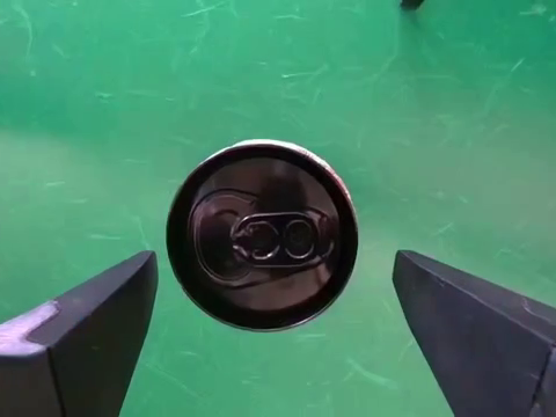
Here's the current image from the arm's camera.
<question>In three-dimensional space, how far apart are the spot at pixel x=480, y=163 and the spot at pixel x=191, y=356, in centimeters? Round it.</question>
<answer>24</answer>
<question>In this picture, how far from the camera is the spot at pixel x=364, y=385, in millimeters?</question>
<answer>270</answer>
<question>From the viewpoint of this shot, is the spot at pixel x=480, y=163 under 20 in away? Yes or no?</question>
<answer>yes</answer>
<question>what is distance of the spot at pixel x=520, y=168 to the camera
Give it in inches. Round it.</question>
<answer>10</answer>
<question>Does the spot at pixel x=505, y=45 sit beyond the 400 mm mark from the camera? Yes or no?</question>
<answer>no</answer>
